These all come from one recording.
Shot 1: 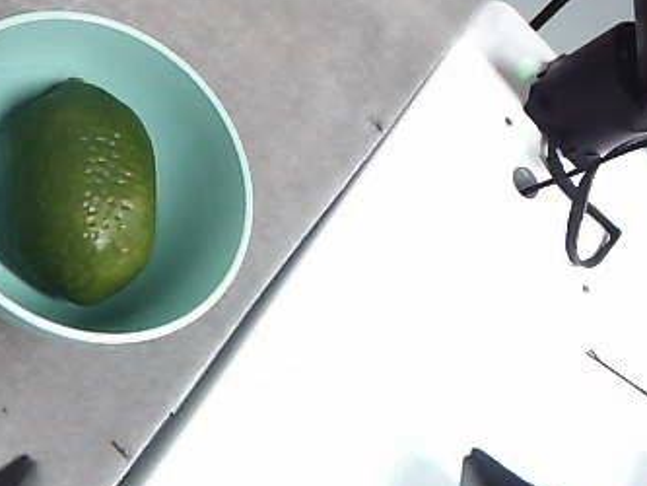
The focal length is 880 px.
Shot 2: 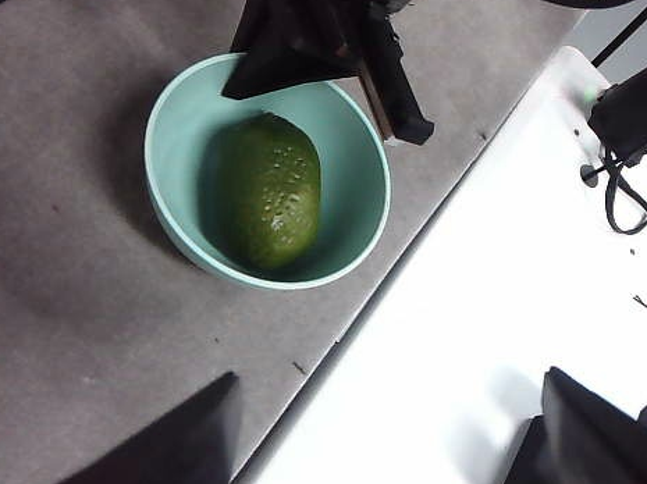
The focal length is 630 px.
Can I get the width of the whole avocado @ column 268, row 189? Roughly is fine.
Looks like 5 cm.

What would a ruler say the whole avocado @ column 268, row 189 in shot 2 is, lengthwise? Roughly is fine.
8 cm or so.

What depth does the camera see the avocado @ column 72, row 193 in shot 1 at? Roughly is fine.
Somewhere near 30 cm.

